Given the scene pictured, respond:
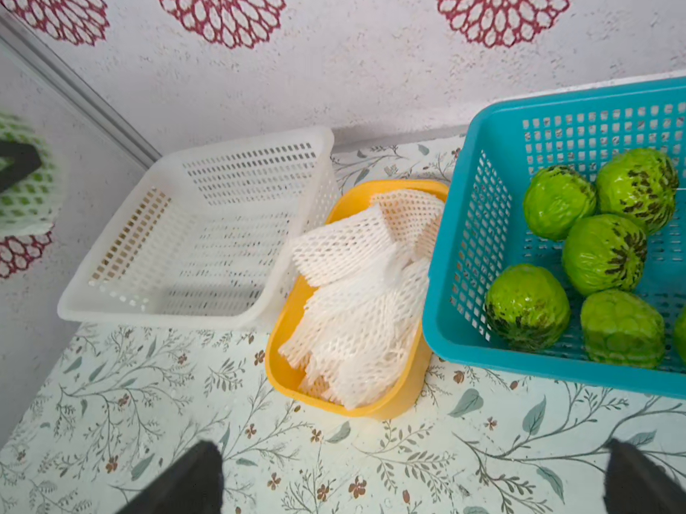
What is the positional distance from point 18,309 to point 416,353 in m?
0.699

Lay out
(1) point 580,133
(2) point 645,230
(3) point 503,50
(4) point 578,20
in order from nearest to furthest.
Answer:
1. (2) point 645,230
2. (1) point 580,133
3. (4) point 578,20
4. (3) point 503,50

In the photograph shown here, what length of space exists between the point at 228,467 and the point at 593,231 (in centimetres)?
42.7

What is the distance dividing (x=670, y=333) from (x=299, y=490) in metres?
0.365

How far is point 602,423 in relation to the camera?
0.997 ft

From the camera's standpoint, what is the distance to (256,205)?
0.681m

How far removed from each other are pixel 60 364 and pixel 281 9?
0.600 metres

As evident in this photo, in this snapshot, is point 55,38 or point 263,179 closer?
point 263,179

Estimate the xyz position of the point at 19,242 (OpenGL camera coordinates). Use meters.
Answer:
(-0.506, 0.025, -0.757)

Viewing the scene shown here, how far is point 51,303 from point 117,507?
0.414 m

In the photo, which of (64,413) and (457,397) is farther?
(64,413)

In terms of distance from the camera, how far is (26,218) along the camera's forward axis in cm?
32.1

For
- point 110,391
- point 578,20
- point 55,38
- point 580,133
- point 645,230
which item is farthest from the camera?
point 55,38

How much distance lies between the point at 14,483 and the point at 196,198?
1.372ft

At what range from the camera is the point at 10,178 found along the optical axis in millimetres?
303

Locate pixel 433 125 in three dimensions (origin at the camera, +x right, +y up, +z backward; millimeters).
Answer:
(148, 196, -622)

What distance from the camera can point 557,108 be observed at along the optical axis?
363mm

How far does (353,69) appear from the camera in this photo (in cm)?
59.4

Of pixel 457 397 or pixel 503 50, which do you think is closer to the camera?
pixel 457 397

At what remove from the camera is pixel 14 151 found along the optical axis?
1.003 feet

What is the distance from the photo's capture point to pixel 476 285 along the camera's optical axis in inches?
14.26

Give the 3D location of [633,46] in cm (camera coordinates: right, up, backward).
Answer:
(35.8, 24.2, -43.2)

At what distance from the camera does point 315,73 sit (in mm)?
625
